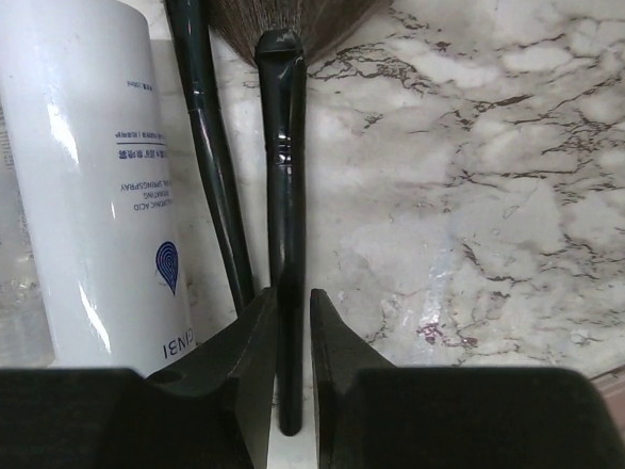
I need the actual distance from the point at column 355, row 10 to the point at column 345, row 32, not the on-screen one.
=> 8 millimeters
Report the depth value at the point at column 355, row 10.
=> 146 millimeters
Please report the distance between the lens and the point at column 483, row 198.
=> 160 millimeters
Measured from the camera, is the point at column 332, row 365 farther than the point at column 345, row 32? (Y/N)
=> N
Depth to the point at column 598, row 206, please.
=> 160 millimeters
Distance of the point at column 598, row 206 relative to the point at column 483, row 198?
=> 46 millimeters
How far apart, point to point, are the point at column 374, row 142 and the point at column 332, row 365?
=> 98 millimeters
the depth at the point at column 374, row 142?
=> 156 millimeters
